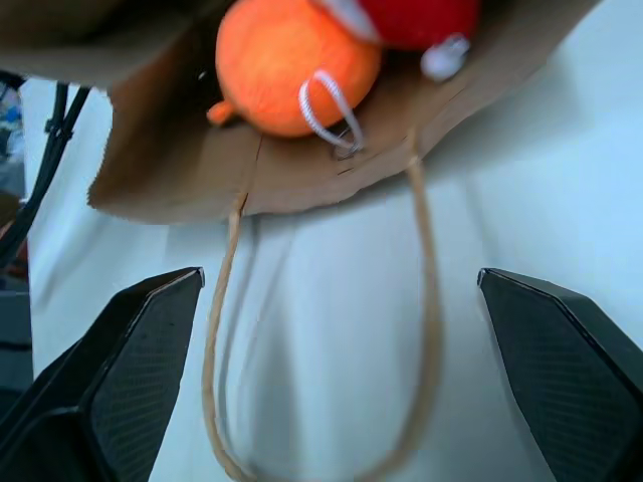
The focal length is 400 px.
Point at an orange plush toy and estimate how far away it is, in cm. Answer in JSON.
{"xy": [293, 72], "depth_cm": 14.0}
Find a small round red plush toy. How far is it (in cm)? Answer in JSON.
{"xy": [438, 27], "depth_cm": 11.9}
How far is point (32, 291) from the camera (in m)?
0.280
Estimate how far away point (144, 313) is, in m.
0.069
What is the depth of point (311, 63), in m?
0.138
